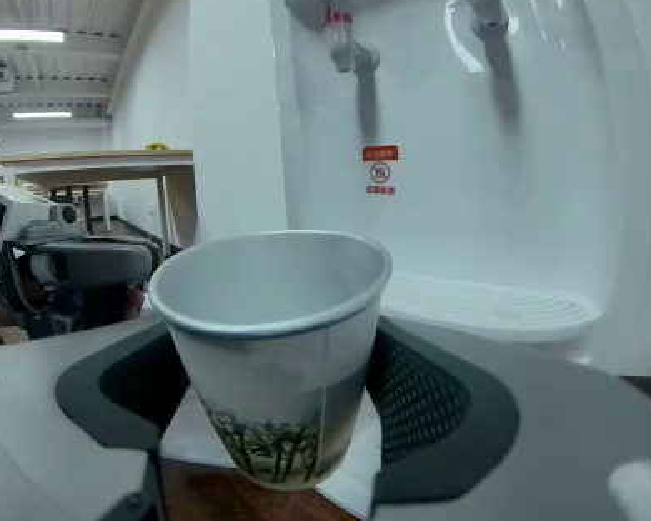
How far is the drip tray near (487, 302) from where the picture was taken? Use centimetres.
17.6 centimetres
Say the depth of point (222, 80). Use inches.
22.3 inches
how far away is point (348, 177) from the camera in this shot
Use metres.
0.248 metres
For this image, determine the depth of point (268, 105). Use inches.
19.1 inches
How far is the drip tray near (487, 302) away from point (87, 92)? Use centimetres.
577.5 centimetres
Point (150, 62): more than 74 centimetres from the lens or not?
Yes
